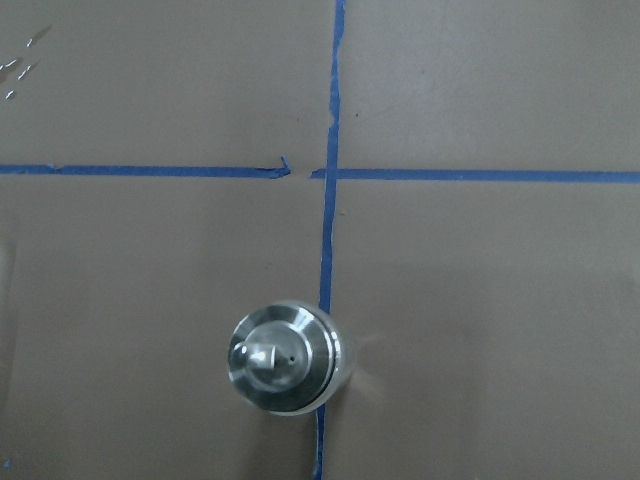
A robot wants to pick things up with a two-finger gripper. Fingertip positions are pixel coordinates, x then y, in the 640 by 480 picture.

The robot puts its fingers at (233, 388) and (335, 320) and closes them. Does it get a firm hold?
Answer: Yes

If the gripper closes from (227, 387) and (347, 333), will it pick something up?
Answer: Yes

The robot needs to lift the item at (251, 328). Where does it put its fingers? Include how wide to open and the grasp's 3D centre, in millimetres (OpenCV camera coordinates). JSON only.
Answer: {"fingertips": [[275, 286], [297, 432]], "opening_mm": 85, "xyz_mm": [-21, 70, 274]}

